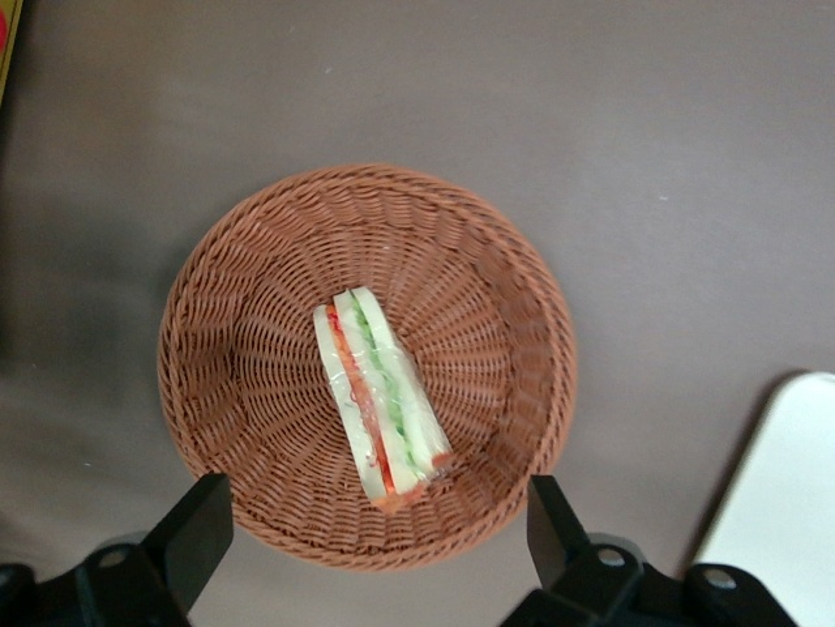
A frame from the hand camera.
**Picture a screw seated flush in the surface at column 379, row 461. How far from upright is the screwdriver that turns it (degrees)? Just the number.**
40

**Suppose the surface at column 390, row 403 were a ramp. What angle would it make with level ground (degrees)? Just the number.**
48

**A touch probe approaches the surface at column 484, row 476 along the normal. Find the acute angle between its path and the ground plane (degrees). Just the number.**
27

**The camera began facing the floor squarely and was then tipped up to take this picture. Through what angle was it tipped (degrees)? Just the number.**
9

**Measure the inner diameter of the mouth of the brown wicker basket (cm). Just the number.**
27.3

